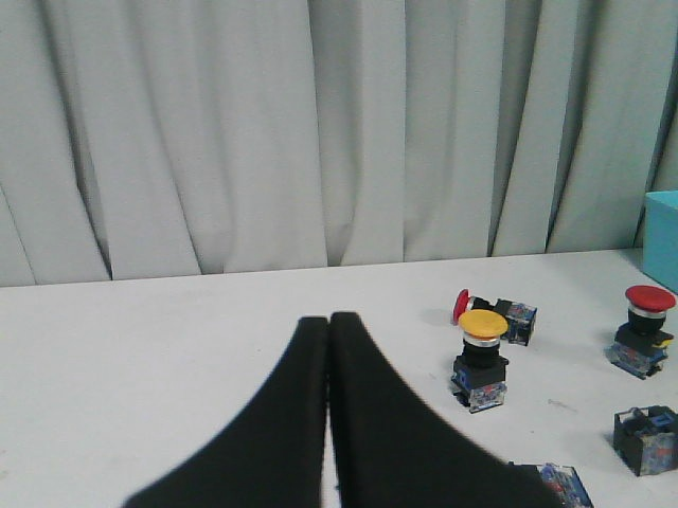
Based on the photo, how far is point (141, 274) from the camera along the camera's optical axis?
0.639 metres

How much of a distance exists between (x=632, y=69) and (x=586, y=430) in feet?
1.418

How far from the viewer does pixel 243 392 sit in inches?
17.23

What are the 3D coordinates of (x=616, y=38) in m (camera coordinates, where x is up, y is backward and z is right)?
(0.219, -0.597, 0.315)

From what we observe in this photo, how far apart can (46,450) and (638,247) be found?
72.4cm

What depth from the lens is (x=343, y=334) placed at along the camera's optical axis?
0.110 meters

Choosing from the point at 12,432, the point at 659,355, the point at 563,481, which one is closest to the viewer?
the point at 563,481

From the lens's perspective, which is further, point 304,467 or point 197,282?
point 197,282

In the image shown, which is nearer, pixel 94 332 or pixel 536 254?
pixel 94 332

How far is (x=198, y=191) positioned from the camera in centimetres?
61.6

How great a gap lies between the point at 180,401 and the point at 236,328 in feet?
0.378

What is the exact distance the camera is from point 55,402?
1.413ft

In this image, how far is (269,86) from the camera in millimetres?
571

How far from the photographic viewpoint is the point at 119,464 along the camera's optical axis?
0.366 metres

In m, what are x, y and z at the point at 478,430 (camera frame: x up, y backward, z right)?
(-0.151, -0.395, 0.105)

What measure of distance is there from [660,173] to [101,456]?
2.380 feet

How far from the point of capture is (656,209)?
1.987 feet

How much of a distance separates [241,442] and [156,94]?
1.829 feet

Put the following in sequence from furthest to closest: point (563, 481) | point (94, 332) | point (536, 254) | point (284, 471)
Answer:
point (536, 254)
point (94, 332)
point (563, 481)
point (284, 471)

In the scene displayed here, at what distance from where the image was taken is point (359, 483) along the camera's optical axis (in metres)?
0.062

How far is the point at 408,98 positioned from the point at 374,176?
97mm

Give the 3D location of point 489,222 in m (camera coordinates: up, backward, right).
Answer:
(0.010, -0.680, 0.196)

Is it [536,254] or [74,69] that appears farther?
[536,254]
